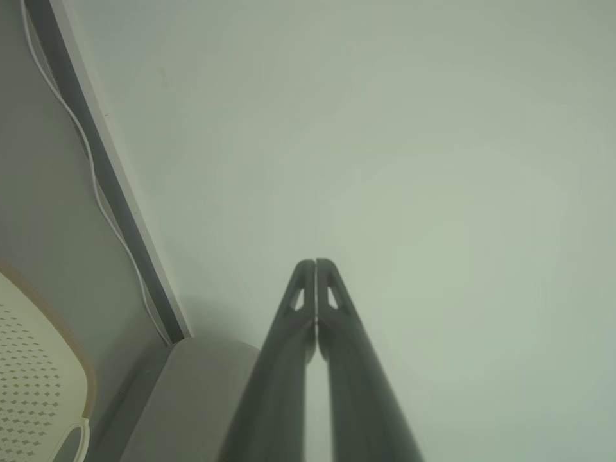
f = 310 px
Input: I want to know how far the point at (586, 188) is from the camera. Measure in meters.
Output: 0.590 m
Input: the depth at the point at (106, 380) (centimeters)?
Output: 66.0 cm
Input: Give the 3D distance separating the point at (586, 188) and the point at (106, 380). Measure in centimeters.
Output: 107.2 cm
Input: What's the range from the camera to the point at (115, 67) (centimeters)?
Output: 58.5 cm
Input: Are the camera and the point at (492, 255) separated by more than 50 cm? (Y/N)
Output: Y
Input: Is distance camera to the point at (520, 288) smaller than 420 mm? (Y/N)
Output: N
